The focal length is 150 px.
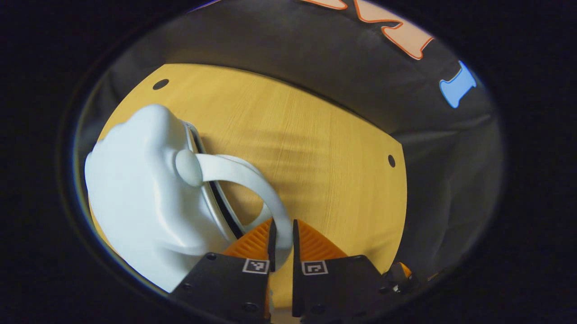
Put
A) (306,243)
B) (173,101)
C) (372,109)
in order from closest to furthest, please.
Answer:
1. (306,243)
2. (173,101)
3. (372,109)

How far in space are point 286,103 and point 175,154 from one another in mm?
335

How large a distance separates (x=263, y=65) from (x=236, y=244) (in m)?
0.463

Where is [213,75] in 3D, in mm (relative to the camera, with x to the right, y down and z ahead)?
(-224, -306, 311)

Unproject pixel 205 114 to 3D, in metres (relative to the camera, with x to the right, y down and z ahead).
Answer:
(-0.193, -0.133, 0.282)

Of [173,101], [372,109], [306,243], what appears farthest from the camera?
[372,109]

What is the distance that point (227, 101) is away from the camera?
0.309 meters

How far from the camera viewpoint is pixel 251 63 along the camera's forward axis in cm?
31.7

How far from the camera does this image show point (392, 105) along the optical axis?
34.2 cm

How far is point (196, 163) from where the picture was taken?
4.43 inches

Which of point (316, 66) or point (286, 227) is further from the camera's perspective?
point (316, 66)

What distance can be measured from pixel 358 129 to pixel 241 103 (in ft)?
1.279

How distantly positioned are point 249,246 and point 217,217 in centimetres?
5.5

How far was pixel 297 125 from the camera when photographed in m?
0.358

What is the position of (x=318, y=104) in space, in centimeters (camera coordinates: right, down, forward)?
(9.5, -21.6, 41.3)

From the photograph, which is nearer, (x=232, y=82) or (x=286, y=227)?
(x=286, y=227)

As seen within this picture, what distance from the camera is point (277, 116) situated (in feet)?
1.129

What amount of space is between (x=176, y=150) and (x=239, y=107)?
250 mm

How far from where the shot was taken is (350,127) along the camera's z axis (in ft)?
1.438

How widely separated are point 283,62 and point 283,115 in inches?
7.14

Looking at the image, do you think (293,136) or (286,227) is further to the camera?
(293,136)

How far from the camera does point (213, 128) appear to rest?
0.924 feet

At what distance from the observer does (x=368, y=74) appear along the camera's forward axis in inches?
10.14
